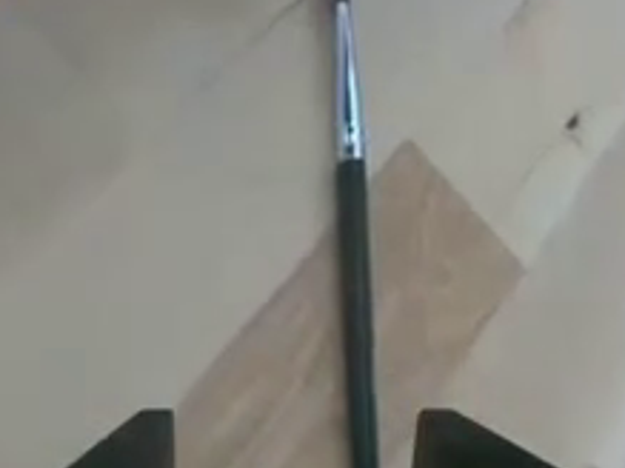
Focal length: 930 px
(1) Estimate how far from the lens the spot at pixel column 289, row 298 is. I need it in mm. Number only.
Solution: 207
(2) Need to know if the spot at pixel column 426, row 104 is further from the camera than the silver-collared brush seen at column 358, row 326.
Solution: yes
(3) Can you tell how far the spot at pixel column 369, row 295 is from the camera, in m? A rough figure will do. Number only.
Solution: 0.22
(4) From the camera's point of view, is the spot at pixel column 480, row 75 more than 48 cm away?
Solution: no
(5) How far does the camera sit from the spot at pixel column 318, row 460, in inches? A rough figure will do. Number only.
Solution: 8
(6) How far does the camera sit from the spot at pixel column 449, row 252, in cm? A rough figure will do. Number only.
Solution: 23
